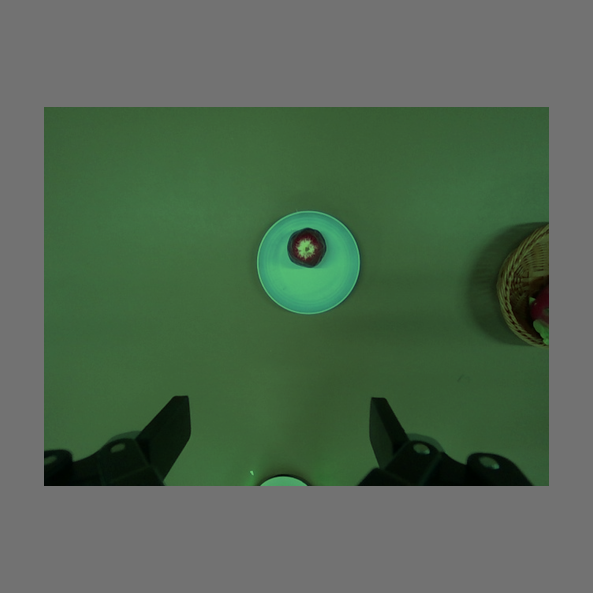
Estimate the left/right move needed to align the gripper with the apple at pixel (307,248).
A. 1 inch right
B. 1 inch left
A. 1 inch right
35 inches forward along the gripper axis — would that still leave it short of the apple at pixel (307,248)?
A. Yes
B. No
B. No
